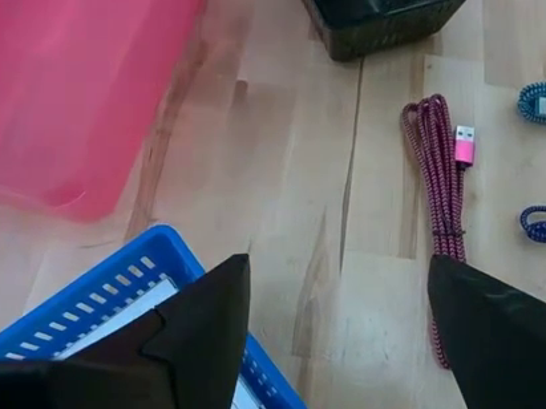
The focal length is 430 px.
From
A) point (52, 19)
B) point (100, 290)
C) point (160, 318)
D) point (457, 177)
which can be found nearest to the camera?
point (160, 318)

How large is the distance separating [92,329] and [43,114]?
0.160 metres

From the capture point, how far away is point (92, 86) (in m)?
0.306

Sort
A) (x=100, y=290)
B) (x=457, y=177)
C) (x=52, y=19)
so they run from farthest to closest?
(x=52, y=19) → (x=457, y=177) → (x=100, y=290)

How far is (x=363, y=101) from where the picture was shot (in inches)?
11.56

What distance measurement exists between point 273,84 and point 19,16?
20.0 cm

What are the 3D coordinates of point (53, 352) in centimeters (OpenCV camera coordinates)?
(-10.5, 7.1, 21.5)

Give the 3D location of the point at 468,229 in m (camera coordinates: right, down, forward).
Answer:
(0.121, 0.015, 0.258)

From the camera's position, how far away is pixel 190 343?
66mm

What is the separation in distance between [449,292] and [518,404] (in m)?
0.027

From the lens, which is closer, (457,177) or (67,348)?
(67,348)

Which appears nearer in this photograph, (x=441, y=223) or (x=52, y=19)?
(x=441, y=223)

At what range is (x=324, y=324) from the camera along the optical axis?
242 millimetres

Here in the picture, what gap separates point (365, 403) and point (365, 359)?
0.022 meters

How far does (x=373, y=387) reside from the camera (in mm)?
229

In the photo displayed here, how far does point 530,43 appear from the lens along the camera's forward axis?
30.7 centimetres

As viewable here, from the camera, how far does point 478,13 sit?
0.319 meters

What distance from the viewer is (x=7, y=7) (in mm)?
334

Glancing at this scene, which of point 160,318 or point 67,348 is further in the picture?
point 67,348

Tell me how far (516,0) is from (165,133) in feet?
0.945

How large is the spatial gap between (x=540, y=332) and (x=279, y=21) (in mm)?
305

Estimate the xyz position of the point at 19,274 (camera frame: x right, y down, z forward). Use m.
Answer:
(-0.147, 0.040, 0.259)

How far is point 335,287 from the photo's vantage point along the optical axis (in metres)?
0.249
